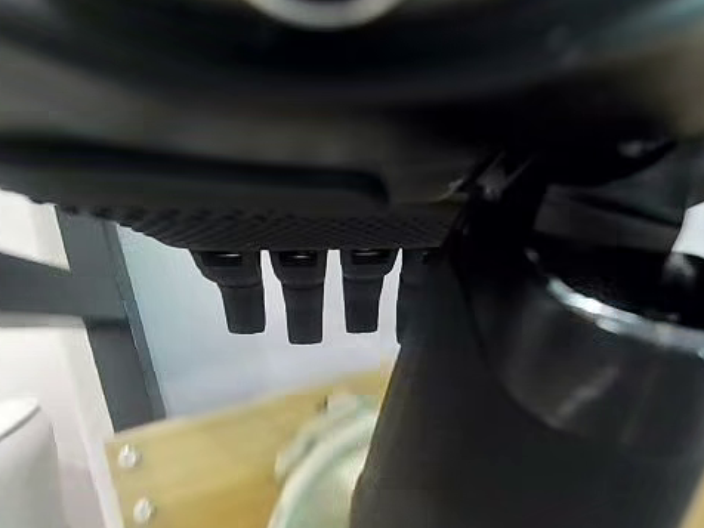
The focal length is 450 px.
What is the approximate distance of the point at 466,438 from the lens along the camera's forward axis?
6.5cm

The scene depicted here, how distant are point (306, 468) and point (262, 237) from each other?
0.406 feet

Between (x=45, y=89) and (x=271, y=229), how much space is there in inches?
1.47

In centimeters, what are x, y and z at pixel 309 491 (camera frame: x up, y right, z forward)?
(-8.8, -1.6, 16.8)

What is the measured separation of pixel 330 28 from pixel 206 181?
0.085 feet

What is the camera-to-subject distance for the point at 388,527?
74 mm

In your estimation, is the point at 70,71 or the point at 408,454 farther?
the point at 408,454

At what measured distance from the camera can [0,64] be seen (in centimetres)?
5.0

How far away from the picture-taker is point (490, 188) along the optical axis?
0.063 metres

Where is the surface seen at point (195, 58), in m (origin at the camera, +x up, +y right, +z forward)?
(0.022, -0.017, 0.050)

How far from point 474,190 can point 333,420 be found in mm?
171

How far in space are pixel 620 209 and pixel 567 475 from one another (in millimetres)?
36

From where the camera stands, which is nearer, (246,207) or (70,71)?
(70,71)

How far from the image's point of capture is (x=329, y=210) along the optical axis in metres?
0.071

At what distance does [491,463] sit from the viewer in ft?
0.206

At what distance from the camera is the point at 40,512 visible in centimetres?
41.8

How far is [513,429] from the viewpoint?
61 millimetres

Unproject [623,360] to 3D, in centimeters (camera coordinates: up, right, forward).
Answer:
(-1.2, 3.3, 5.3)

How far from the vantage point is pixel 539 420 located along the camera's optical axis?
0.193ft

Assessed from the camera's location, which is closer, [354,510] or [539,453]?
[539,453]

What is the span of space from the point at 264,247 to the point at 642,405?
6.7cm
